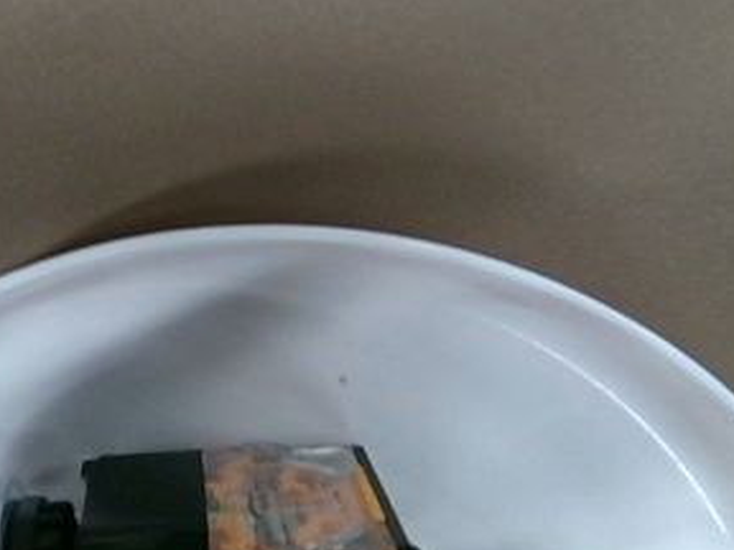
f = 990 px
(1) What is the depth value of point <523, 423>?
[a] 0.292 m
[b] 0.162 m
Solution: b
(2) how about point <518, 451>, is it farther than 0.08 m from the camera
[a] No
[b] Yes
Solution: b
(3) Tell me the distance between the camera and point <521, 444>.
[a] 0.054 m
[b] 0.163 m
[c] 0.094 m
Solution: b
(4) From point <403, 329>, how far is point <643, 182>?
[a] 0.020 m
[b] 0.190 m
[c] 0.089 m
[d] 0.042 m
Solution: d
(5) I'd like the distance from the camera to point <403, 329>.
[a] 0.154 m
[b] 0.107 m
[c] 0.320 m
[d] 0.222 m
Solution: a
(6) Estimate, in the real 3D scene, the distance from point <523, 423> to point <518, 451>.
Solution: 0.005 m
(7) I'd like the distance from the camera to point <712, 477>.
[a] 0.104 m
[b] 0.165 m
[c] 0.065 m
[d] 0.041 m
Solution: b
(8) Find the depth of point <643, 182>.
[a] 0.154 m
[b] 0.333 m
[c] 0.105 m
[d] 0.227 m
Solution: a
